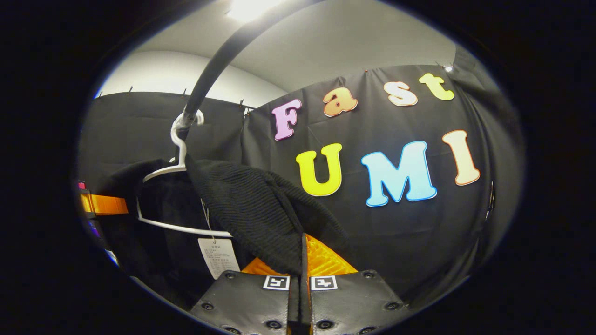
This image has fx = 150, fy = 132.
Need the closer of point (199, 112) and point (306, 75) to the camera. point (199, 112)
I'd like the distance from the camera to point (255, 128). approximately 133.1 cm
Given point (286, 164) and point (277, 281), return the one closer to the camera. point (277, 281)
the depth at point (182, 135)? approximately 18.1 cm
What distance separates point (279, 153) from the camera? approximately 111.1 cm
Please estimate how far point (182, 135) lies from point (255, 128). approximately 123.7 cm
